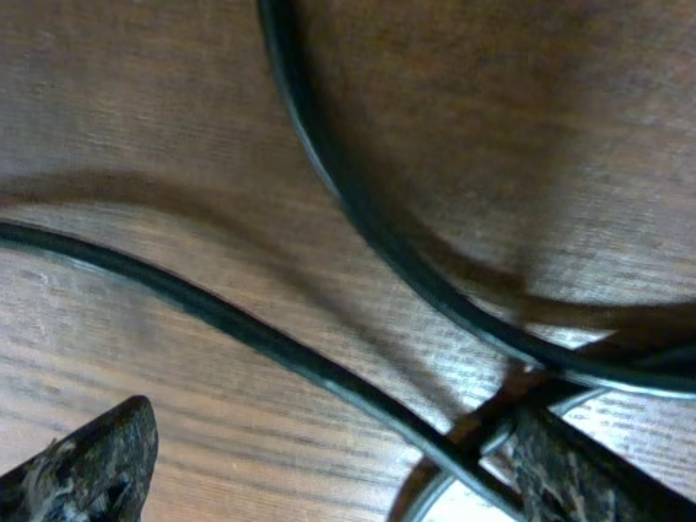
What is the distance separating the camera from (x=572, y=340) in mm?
94

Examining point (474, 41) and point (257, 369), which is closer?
point (474, 41)

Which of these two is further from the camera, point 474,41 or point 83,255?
point 83,255

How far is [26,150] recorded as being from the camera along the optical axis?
0.294 feet

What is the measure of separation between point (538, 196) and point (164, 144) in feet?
0.223

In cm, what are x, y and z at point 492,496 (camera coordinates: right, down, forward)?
(3.2, 5.3, 10.6)

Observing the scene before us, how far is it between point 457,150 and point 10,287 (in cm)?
10.2

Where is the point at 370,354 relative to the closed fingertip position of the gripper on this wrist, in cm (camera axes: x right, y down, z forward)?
(0.7, -1.4, 0.6)

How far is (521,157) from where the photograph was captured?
8.0cm

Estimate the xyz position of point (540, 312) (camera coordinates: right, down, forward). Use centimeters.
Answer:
(3.7, 1.0, 9.2)

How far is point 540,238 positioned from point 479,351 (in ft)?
0.088

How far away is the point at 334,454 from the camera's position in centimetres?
11.6

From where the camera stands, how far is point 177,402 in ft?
0.375

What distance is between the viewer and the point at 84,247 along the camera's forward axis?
9.6 centimetres

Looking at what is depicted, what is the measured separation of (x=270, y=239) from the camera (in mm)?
92

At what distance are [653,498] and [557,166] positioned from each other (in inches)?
1.98

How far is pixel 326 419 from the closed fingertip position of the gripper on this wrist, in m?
0.016

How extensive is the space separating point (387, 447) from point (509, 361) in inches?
1.45

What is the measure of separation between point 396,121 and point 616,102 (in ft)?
0.114

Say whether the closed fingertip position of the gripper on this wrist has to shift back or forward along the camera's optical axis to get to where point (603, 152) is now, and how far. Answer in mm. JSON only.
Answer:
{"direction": "back", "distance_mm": 17}

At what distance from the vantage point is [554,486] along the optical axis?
3.20 inches

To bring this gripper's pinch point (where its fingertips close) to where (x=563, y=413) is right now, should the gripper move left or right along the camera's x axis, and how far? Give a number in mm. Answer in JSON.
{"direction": "right", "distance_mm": 47}

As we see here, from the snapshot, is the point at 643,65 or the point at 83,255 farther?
the point at 83,255

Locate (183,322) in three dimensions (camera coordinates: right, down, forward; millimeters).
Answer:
(-36, 14, 103)

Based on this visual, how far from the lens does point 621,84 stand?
73 mm
